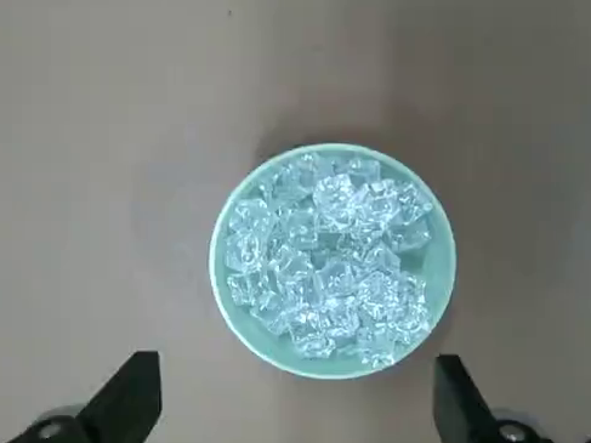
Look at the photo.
The point at column 433, row 12 is how far from the camera? (in centimeters) Return JSON.
=> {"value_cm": 27.4}
What's the camera depth reading for the point at column 283, row 239? (in centimeters) Return JSON.
=> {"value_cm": 27.4}
Please report the distance between the lens and the point at column 578, row 163. (in centimeters) Return JSON.
=> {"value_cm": 28.7}
Quick one: depth of the point at column 16, row 71? (in centimeters) Return JSON.
=> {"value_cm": 29.7}
How far from the camera would you say the point at column 61, row 226 is? (in centimeters) Return JSON.
=> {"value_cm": 31.7}
